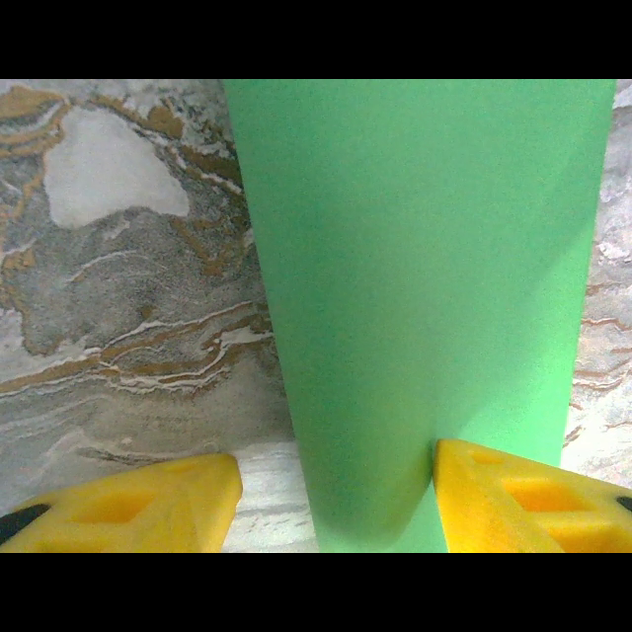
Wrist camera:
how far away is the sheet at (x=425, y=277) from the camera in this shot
8.5 cm

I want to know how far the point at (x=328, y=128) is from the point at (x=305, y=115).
0.5 cm

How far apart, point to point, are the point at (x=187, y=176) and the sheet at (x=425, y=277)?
5.2 cm

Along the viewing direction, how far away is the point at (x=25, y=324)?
6.6 cm

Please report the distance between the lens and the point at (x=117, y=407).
7.6 cm

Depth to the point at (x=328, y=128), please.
6.8 cm

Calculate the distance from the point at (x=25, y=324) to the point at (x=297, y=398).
5.4 cm

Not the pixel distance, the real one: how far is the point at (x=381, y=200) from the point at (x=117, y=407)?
6.6 cm

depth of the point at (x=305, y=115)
6.6 cm

